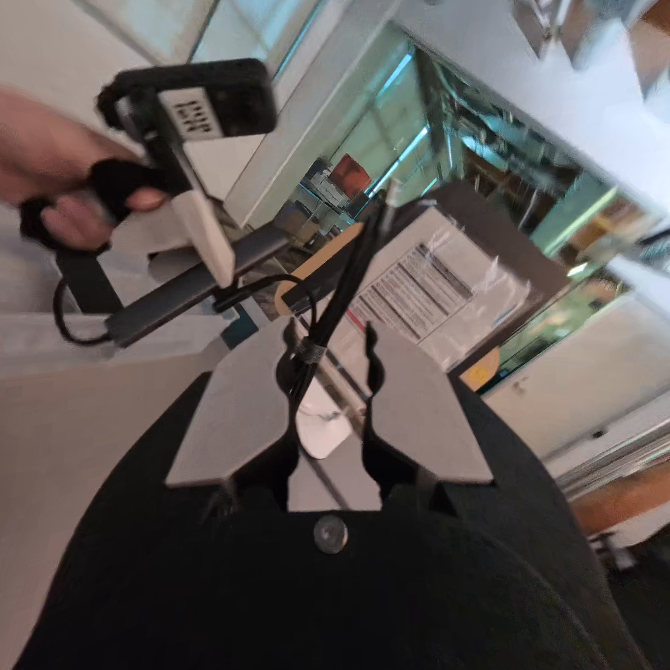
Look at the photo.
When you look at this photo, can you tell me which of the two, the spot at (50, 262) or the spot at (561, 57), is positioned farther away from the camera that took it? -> spot at (561, 57)
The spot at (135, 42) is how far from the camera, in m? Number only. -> 2.03
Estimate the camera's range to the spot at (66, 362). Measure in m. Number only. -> 0.31
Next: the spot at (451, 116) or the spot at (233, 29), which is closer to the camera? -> spot at (233, 29)
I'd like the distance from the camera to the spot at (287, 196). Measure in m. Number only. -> 3.49
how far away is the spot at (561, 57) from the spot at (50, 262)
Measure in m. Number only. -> 3.33
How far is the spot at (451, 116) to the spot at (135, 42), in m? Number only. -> 3.55
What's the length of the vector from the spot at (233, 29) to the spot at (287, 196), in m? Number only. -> 1.43
